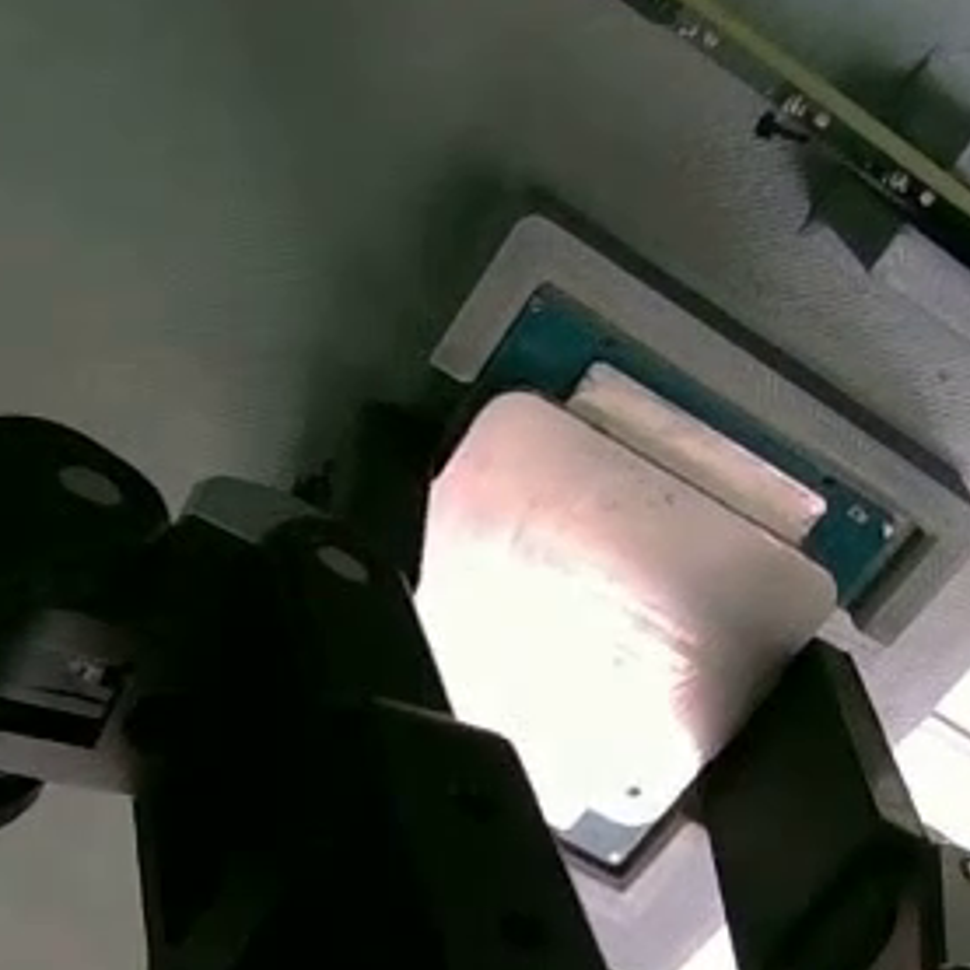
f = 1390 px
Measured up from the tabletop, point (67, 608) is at 5.4 cm.
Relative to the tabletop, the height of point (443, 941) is 8.7 cm.
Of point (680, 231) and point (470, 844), point (680, 231) is lower.
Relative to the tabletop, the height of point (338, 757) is 6.9 cm.
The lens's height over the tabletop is 14.4 cm.
